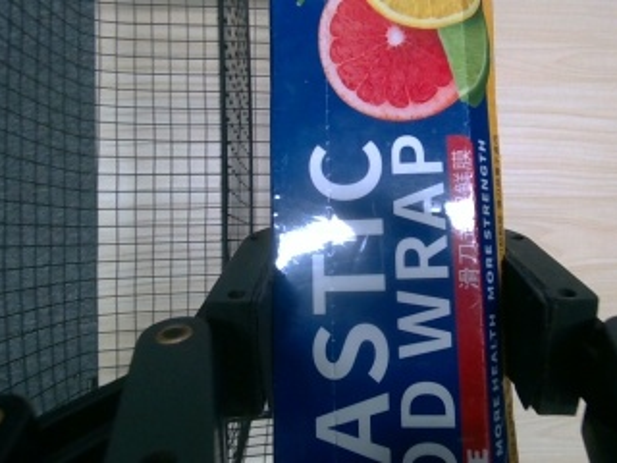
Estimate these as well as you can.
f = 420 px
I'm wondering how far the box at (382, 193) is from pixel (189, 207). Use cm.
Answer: ~30.3 cm
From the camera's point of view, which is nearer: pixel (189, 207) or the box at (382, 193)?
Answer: the box at (382, 193)
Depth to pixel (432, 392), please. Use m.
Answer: ~0.077 m
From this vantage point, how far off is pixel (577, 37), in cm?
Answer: ~37.6 cm
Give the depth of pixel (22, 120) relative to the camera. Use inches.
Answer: ~40.5 in
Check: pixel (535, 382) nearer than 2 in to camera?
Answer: no
